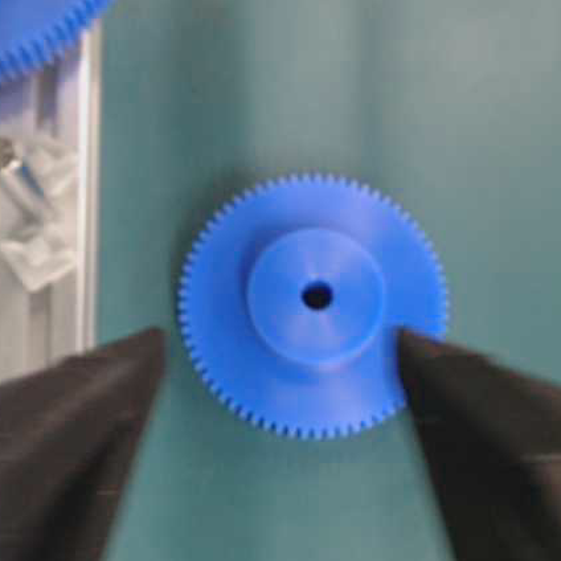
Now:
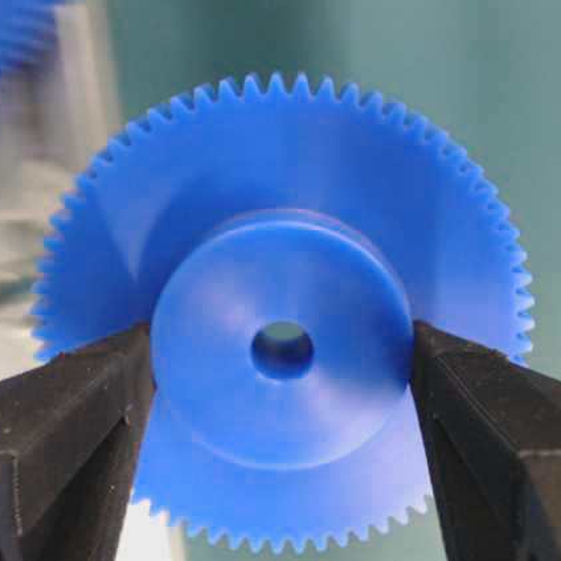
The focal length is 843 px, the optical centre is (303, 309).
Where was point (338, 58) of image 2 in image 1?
[272, 118]
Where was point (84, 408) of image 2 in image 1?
on the gripper
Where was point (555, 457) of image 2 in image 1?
on the gripper
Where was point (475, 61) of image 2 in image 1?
[367, 126]
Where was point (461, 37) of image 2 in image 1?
[358, 111]
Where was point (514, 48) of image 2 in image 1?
[394, 120]
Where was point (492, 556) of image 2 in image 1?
on the gripper
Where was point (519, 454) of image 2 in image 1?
on the gripper
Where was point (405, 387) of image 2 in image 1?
moved
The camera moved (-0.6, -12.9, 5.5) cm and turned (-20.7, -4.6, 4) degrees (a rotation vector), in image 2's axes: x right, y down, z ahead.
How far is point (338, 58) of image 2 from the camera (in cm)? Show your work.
Same point in image 1: (272, 118)
Lens distortion: small
Corrected for the turn = (272, 118) rotated by (20.7, 4.6, -4) degrees = (314, -247)
Disparity in y = -247 - 58 = -305 px
Pixels from centre = -247 - 309 = -556 px
Depth = (focal length · move down - pixels from centre · move ahead) / disparity = (843 · (-12.9) - (-556) · 5.5) / (-305) = (-10874.7 - (-3058)) / (-305) = -7816.7 / (-305) = 25.6 cm
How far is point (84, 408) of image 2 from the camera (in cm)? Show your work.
Same point in image 1: it moves with the camera, so can't triangulate
Depth by eye ≈ 11.8 cm
